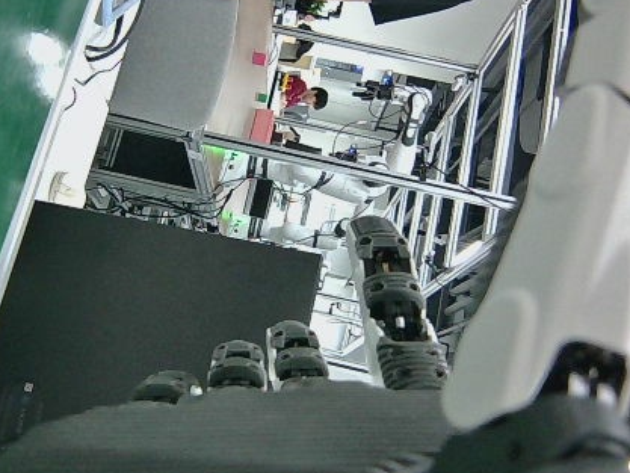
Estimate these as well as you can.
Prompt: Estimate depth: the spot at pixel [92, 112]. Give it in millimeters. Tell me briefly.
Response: The spot at pixel [92, 112] sits 1170 mm from the camera.

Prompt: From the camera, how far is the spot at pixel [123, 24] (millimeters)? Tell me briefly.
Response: In this image, the depth of the spot at pixel [123, 24] is roughly 1199 mm.

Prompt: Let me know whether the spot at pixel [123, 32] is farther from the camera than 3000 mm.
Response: No

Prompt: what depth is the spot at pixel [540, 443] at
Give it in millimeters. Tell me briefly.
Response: The depth of the spot at pixel [540, 443] is 78 mm.

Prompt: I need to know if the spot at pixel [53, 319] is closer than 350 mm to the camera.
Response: No

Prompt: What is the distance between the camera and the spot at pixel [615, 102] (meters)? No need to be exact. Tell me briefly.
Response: The camera sees the spot at pixel [615, 102] at a depth of 0.09 m.

